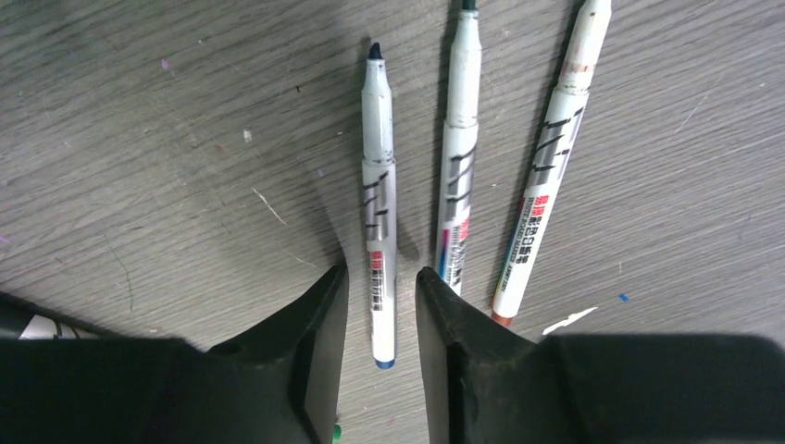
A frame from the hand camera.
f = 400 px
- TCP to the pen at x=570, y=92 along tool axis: 2 centimetres
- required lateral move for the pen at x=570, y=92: Right
